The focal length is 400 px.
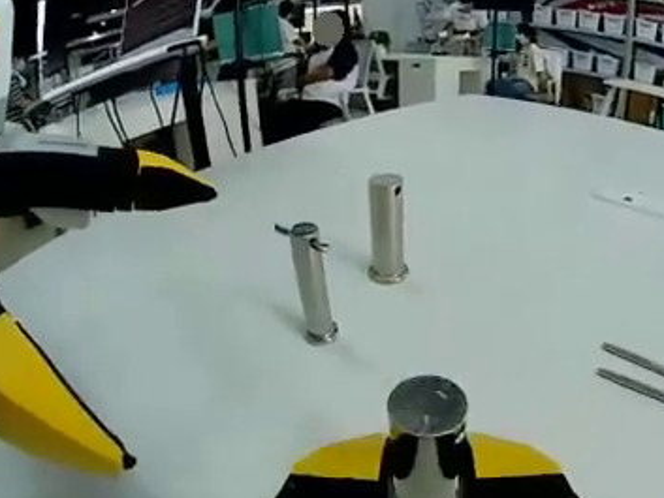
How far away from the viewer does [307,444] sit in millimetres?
147

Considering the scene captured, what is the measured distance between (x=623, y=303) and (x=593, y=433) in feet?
0.34

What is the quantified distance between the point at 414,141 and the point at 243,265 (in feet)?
1.13

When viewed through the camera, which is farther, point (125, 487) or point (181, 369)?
point (181, 369)

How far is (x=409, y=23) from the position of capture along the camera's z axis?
197.70 inches

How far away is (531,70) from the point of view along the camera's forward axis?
3394 millimetres

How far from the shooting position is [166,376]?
7.40 inches

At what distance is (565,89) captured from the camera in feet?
13.13

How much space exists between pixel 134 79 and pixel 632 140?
84.7 centimetres

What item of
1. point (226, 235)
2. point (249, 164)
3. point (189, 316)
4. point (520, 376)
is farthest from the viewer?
point (249, 164)

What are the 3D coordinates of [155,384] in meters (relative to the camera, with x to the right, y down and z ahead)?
(-0.094, 0.067, 0.183)

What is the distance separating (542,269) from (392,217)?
108mm

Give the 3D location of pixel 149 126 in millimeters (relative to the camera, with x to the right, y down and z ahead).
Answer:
(-891, -574, 1704)

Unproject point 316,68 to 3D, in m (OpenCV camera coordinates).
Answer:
(-0.127, -1.117, 2.306)

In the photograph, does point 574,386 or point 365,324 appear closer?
point 574,386

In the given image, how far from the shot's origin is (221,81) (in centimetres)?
180.4

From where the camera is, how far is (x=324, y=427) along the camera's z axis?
6.04 inches

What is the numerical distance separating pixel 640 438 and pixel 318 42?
2648 millimetres

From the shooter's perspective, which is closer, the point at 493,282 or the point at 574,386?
the point at 574,386

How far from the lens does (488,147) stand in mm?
492

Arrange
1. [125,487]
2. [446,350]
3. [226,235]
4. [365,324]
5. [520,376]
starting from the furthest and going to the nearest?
[226,235], [365,324], [446,350], [520,376], [125,487]

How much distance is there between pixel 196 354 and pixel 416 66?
3.41 meters

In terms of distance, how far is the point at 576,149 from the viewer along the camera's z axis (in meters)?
0.48
